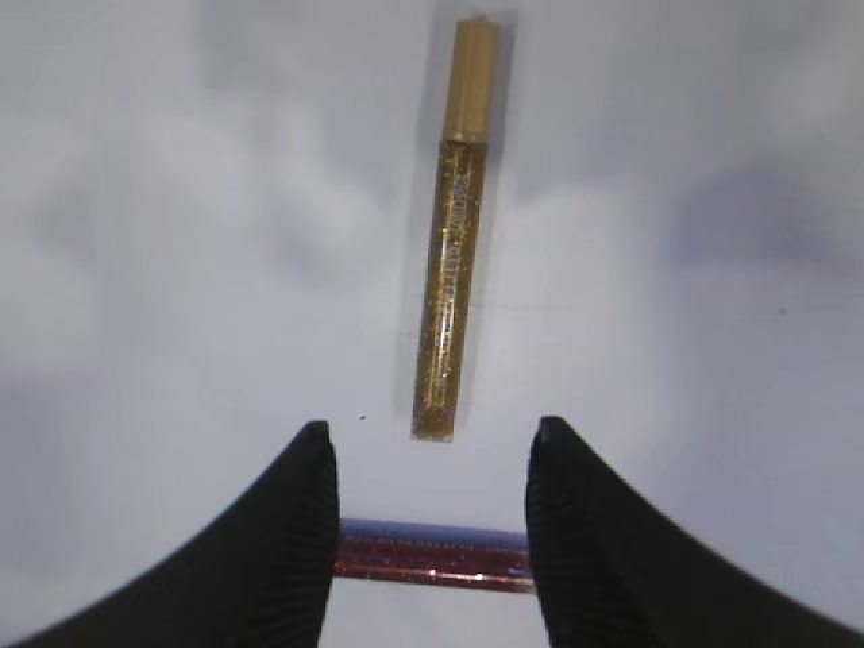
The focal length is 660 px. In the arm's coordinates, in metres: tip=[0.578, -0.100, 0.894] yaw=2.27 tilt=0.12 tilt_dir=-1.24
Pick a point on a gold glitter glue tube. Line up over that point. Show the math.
Gold glitter glue tube: at (461, 158)
Where the gripper would land: (453, 280)
Offset right in the picture ≈ 0.001 m
Offset up in the picture ≈ 0.036 m
Picture right, in the arm's axes = (cos(yaw), sin(yaw)) = (cos(2.27), sin(2.27)) = (-0.644, 0.765)
Picture up, in the arm's axes = (-sin(yaw), cos(yaw)) = (-0.765, -0.644)
Move = offset right * picture right + offset up * picture up = 0.001 * (-0.644, 0.765) + 0.036 * (-0.765, -0.644) = (-0.028, -0.022) m
Target = tip + move = (0.578, -0.100) + (-0.028, -0.022) = (0.550, -0.122) m
Distance to move = sqrt((-0.028)^2 + (-0.022)^2) = 0.036 m
Lined up before the move (within 0.02 m)? 0.036 >= 0.02, so no
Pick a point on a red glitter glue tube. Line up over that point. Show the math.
Red glitter glue tube: at (419, 554)
Where the gripper would land: (453, 280)
Offset right in the picture ≈ -0.010 m
Offset up in the picture ≈ -0.100 m
Picture right, in the arm's axes = (cos(yaw), sin(yaw)) = (cos(2.27), sin(2.27)) = (-0.644, 0.765)
Picture up, in the arm's axes = (-sin(yaw), cos(yaw)) = (-0.765, -0.644)
Move = offset right * picture right + offset up * picture up = -0.010 * (-0.644, 0.765) + (-0.100) * (-0.765, -0.644) = (0.083, 0.057) m
Target = tip + move = (0.578, -0.100) + (0.083, 0.057) = (0.661, -0.043) m
Distance to move = sqrt(0.083^2 + 0.057^2) = 0.101 m
Lined up before the move (within 0.02 m)? 0.101 >= 0.02, so no
